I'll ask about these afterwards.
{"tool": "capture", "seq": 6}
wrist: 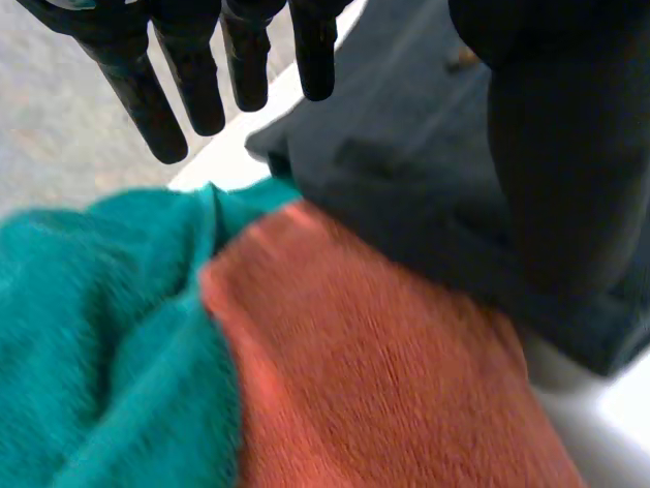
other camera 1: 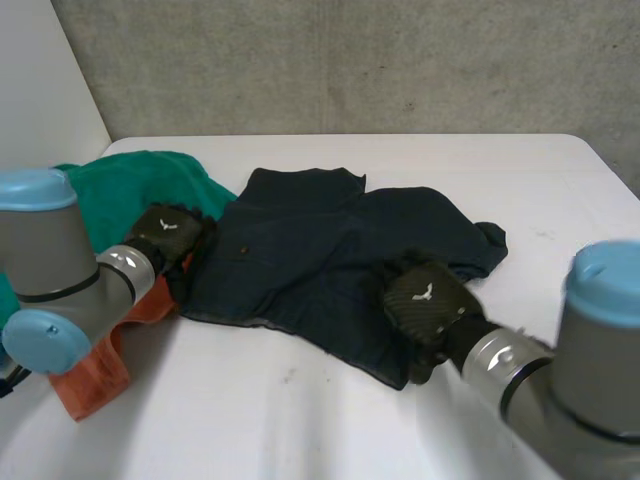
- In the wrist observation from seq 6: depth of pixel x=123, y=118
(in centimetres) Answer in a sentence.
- It's roughly 54.7 cm from the lens.
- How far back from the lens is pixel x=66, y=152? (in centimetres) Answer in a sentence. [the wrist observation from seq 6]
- I'd estimate 52.5 cm.
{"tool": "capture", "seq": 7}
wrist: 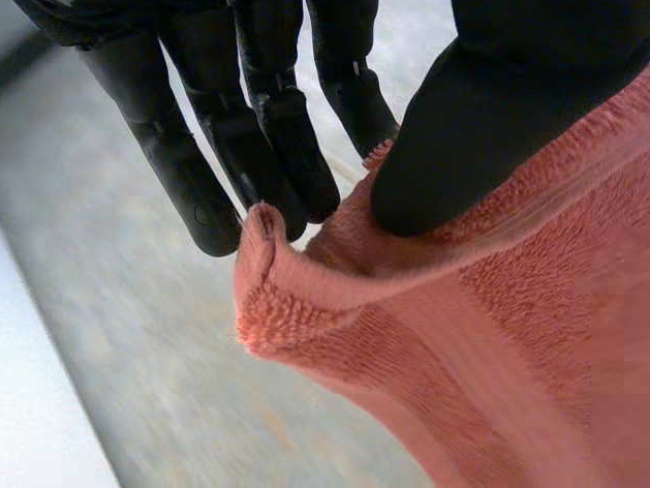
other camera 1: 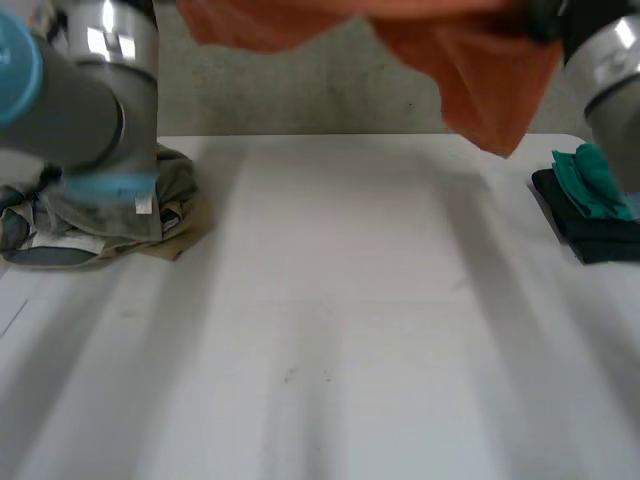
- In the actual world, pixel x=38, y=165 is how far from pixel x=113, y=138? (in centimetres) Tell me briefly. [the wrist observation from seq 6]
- 9.6 cm or so.
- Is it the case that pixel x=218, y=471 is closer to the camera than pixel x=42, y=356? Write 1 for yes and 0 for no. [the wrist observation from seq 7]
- 1
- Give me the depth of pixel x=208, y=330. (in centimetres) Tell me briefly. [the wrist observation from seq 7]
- 63.3 cm.
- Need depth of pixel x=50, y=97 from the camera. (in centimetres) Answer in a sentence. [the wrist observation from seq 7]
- The camera is 106.4 cm from pixel x=50, y=97.
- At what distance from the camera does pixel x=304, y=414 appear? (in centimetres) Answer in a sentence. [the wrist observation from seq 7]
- Its depth is about 53.8 cm.
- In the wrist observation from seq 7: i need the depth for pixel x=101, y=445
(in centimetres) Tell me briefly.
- 60.0 cm from the camera.
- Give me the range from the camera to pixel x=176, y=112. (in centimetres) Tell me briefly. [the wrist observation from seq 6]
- 57.7 cm, roughly.
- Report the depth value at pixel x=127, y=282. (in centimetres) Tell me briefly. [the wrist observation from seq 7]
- 72.2 cm from the camera.
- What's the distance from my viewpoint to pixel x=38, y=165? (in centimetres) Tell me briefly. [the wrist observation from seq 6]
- 51.4 cm from the camera.
